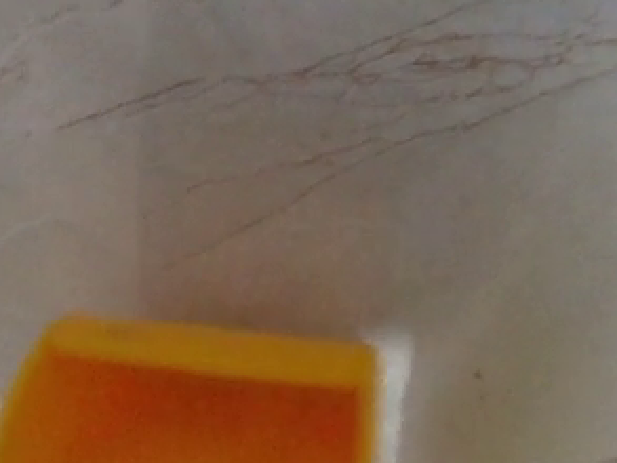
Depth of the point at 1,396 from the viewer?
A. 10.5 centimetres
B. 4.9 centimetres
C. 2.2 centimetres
A.
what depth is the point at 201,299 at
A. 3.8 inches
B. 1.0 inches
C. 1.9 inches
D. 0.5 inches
A.
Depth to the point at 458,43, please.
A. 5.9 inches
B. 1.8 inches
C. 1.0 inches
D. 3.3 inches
D.
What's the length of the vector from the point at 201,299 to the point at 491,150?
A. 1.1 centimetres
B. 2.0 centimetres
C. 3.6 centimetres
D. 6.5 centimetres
C.
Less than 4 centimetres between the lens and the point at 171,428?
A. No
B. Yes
A.
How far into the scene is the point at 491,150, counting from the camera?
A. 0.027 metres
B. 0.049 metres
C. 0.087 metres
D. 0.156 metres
C.
